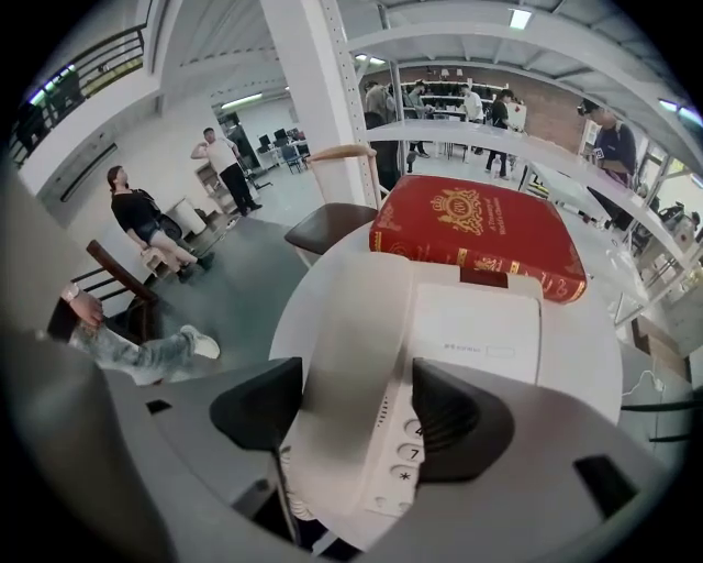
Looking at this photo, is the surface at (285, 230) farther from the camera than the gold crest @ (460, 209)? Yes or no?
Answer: yes
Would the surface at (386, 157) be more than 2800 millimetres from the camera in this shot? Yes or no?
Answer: no
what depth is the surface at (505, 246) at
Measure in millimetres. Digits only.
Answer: 145
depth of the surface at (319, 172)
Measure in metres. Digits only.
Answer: 0.758
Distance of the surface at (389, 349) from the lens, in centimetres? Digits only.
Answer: 8.4
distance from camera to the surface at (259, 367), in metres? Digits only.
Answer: 0.066
